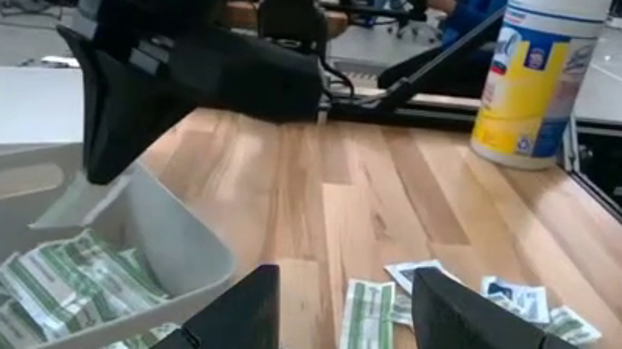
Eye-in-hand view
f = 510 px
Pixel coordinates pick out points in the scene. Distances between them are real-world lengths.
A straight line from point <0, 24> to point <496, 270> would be 423.9 cm long.
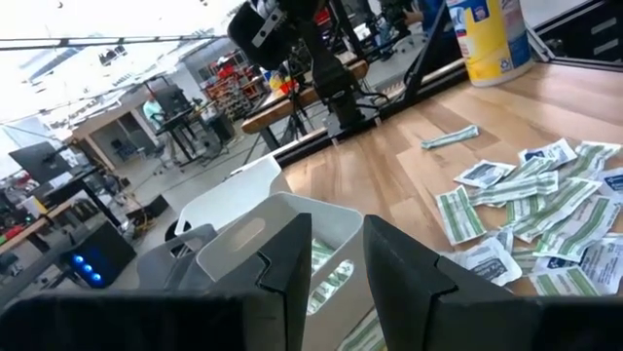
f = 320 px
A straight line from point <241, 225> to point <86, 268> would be 311.2 cm long.
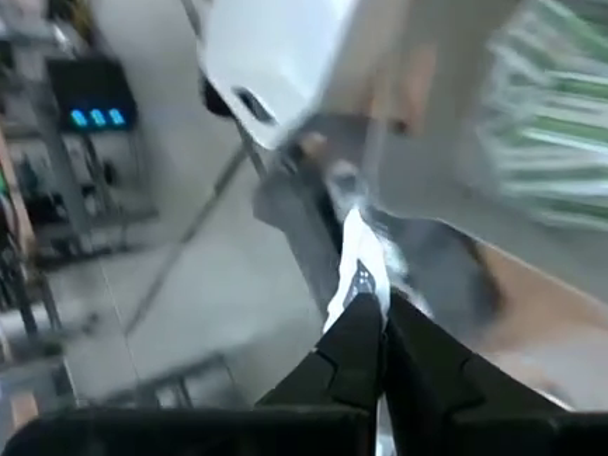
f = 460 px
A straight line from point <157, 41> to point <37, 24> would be 131.9 cm long.
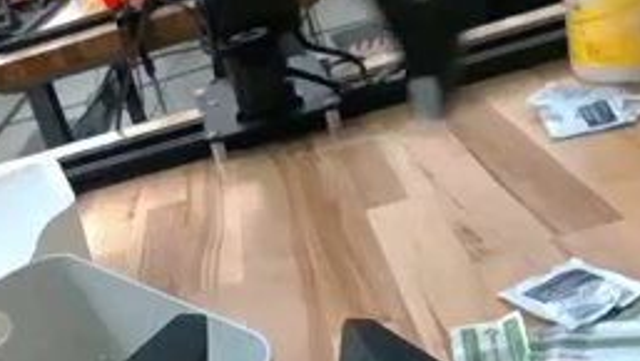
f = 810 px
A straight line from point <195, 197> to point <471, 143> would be 21.3 cm long.
